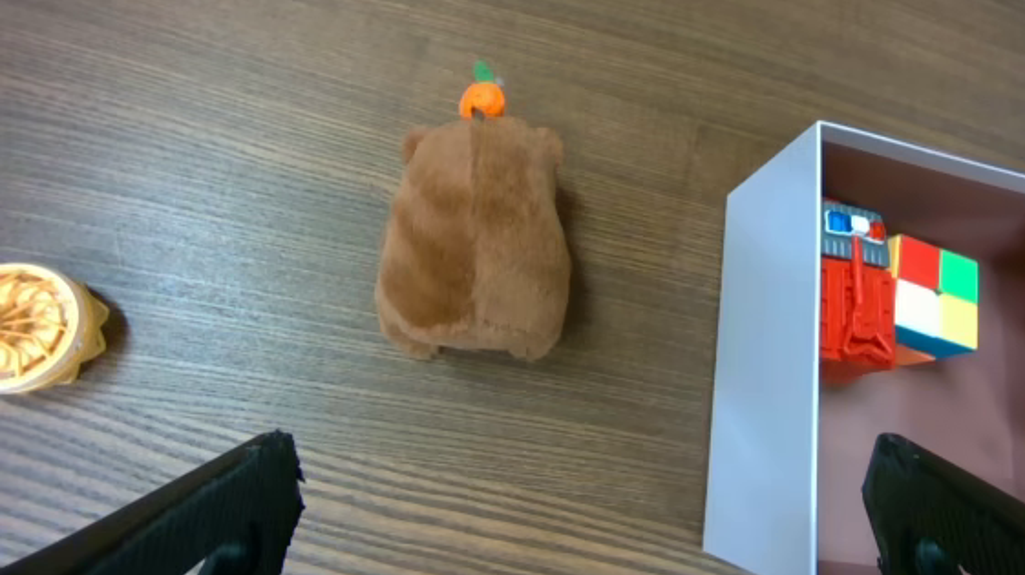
**Question:** What's the brown plush at (472, 272)'s width in centimetres?
**Answer:** 7.0

**Question:** depth of the brown plush at (472, 272)
I need it in centimetres.
**Answer:** 21.7

